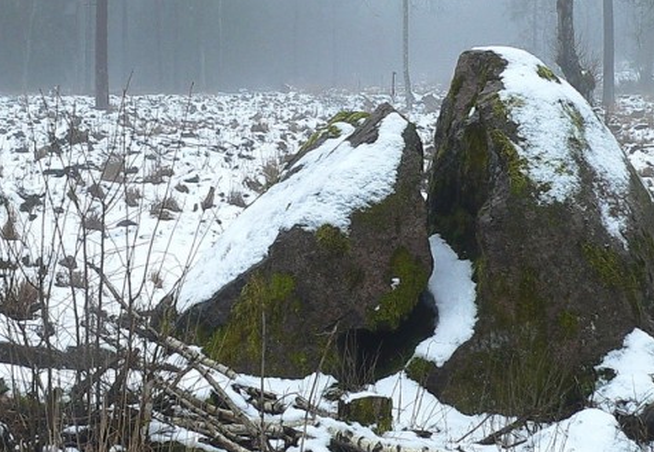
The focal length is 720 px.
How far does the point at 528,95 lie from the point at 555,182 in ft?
2.63

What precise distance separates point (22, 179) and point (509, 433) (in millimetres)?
8033

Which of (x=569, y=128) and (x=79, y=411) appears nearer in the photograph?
(x=79, y=411)

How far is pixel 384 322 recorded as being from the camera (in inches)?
178

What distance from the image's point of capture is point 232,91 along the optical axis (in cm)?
3503

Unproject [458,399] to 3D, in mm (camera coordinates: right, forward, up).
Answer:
(757, 4255, -1000)

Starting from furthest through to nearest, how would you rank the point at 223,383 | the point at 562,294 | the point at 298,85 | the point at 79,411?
the point at 298,85 → the point at 562,294 → the point at 223,383 → the point at 79,411

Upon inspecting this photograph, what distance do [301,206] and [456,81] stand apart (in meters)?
1.92

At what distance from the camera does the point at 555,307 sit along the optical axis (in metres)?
4.33

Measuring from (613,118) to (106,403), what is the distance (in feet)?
52.8

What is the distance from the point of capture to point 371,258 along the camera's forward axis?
456 cm

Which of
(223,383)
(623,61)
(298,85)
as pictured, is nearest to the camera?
(223,383)

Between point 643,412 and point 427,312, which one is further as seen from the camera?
point 427,312

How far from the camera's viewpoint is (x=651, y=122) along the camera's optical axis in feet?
53.4

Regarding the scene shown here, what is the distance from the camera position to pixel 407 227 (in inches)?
185

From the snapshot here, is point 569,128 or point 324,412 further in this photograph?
point 569,128

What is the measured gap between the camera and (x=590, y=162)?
4.80m

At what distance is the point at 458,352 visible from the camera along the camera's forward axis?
4382mm

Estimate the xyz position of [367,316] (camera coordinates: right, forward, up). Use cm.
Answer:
(25, 447, -55)

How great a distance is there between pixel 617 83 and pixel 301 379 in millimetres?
41113

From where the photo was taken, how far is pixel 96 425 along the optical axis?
2775 millimetres

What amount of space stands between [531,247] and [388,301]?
3.03ft

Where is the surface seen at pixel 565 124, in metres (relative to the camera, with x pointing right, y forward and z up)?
(1.62, 4.97, 0.69)
